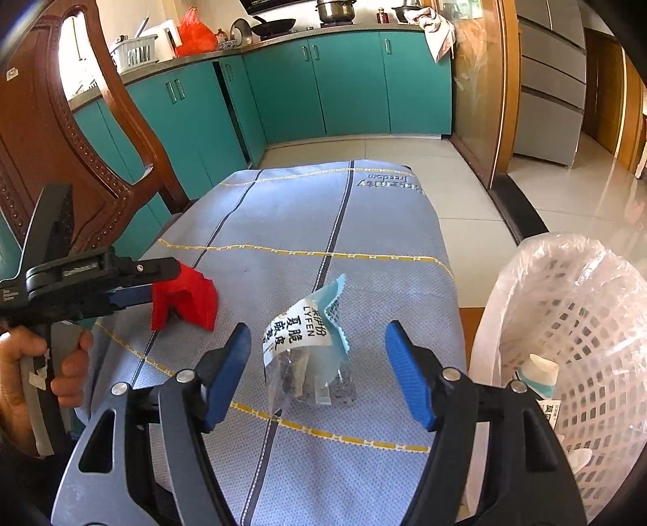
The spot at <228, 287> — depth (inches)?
Approximately 9.2 inches.
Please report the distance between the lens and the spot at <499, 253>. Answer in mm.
699 millimeters or so.
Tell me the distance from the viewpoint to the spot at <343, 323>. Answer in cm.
Roughly 18.6 centimeters from the viewpoint.
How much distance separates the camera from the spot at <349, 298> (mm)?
200 millimeters or so.
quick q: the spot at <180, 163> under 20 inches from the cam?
No.
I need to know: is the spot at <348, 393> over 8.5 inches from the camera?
No.
